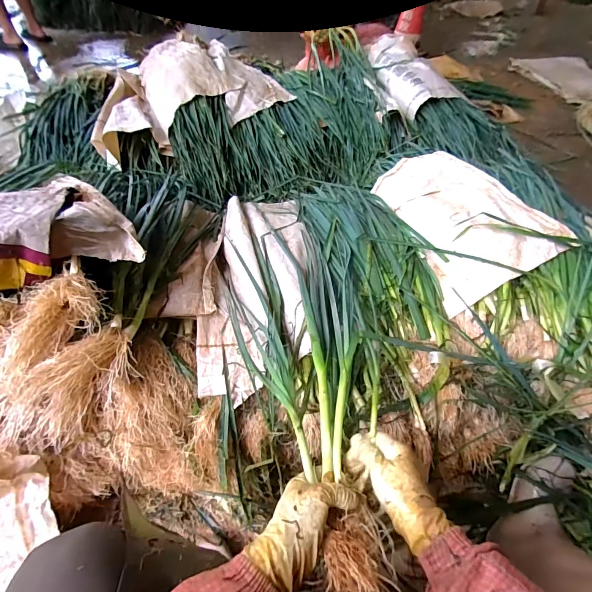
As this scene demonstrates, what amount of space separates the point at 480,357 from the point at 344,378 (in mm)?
308

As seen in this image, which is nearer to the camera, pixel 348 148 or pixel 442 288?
pixel 442 288

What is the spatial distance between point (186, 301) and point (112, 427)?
25.6 cm

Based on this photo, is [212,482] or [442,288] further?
[442,288]

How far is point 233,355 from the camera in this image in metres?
0.64

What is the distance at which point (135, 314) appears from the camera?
593mm

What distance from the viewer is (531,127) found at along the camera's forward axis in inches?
72.24

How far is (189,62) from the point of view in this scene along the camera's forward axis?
115.0cm

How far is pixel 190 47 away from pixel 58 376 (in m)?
1.29

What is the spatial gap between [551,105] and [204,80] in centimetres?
208.1

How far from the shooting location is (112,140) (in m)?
1.07

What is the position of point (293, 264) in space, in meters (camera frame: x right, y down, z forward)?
(-0.005, -0.073, 0.763)

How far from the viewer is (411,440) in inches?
22.34

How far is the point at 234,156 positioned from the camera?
111.0 centimetres

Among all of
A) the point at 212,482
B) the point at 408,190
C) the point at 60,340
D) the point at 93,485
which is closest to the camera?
the point at 60,340

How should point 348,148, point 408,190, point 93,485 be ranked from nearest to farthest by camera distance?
point 93,485 → point 408,190 → point 348,148

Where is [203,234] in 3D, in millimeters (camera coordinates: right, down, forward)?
(-240, -160, 870)

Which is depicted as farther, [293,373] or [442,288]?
[442,288]

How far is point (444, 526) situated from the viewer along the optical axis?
0.33m

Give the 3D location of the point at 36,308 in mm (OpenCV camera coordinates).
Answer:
(-364, 17, 469)

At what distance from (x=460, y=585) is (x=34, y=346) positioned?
1.861 feet

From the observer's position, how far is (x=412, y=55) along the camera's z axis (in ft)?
4.30

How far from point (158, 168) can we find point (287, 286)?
70.7cm
